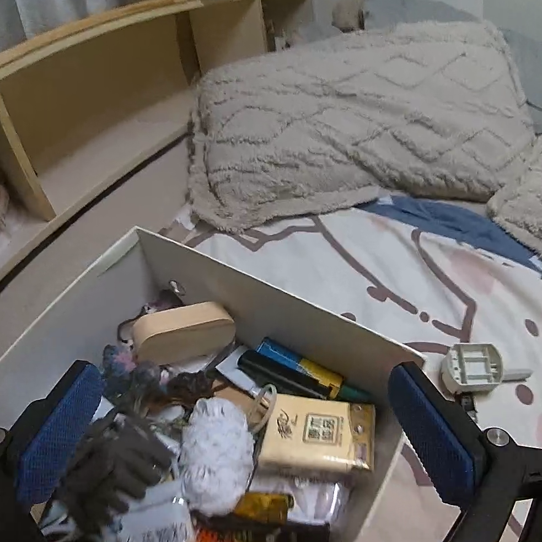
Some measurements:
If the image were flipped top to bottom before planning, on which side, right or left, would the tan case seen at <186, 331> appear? Left.
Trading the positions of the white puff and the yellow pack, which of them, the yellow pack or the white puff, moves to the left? The yellow pack.
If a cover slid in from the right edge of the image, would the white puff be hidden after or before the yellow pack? After.
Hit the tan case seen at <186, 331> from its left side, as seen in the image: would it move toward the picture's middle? Yes.
